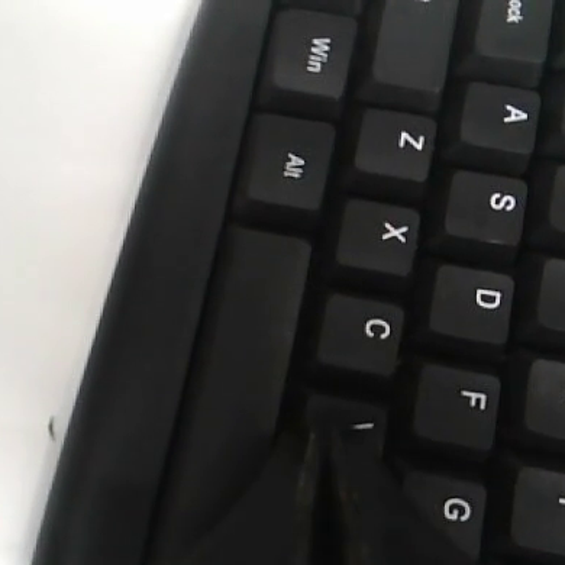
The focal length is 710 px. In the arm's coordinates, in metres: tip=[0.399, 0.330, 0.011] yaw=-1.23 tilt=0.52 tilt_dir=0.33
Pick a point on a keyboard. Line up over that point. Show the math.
Keyboard: at (468, 232)
Where the gripper would land: (323, 515)
Gap right in the picture: about 0.027 m
Gap up in the picture: about 0.052 m
Picture right, in the arm's axes = (cos(yaw), sin(yaw)) = (cos(-1.23), sin(-1.23)) = (0.334, -0.942)
Picture up, in the arm's axes = (-sin(yaw), cos(yaw)) = (0.942, 0.334)
Move = gap right * picture right + gap up * picture up = 0.027 * (0.334, -0.942) + 0.052 * (0.942, 0.334) = (0.058, -0.008) m
New position = tip + move = (0.399, 0.330) + (0.058, -0.008) = (0.457, 0.322) m
Distance to move = sqrt(0.058^2 + (-0.008)^2) = 0.059 m
Lined up before moving (within 0.02 m)? 0.059 >= 0.02, so no
